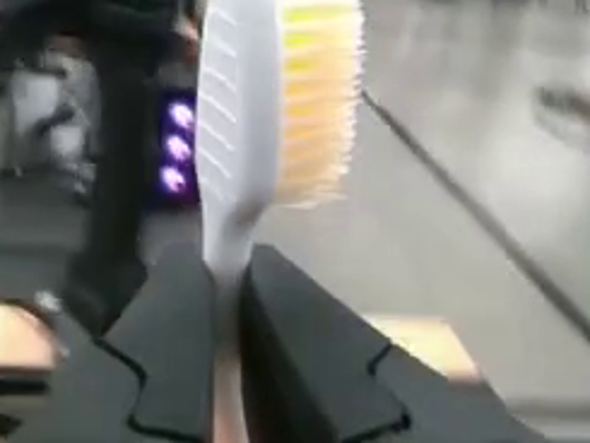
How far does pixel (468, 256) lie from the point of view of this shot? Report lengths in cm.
294.1
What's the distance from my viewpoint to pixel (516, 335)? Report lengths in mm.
2559
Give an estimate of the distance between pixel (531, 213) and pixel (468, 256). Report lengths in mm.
535
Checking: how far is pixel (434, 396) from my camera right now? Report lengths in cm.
7.0
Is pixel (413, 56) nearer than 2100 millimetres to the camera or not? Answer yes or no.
No
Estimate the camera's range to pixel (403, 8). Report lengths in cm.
593.1
